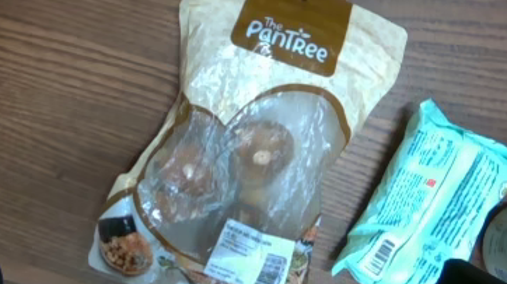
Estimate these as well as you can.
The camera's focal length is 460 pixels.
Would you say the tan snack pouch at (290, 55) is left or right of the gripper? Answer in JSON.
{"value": "right"}
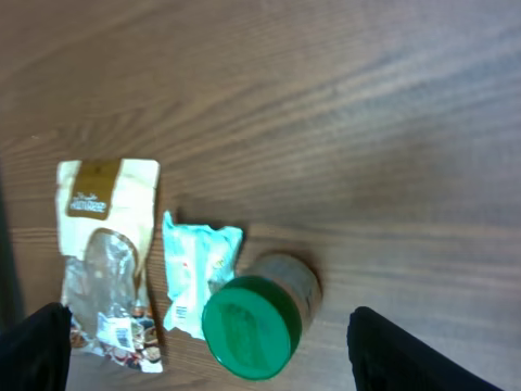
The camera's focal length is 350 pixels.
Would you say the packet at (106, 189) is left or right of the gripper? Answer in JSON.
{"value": "left"}
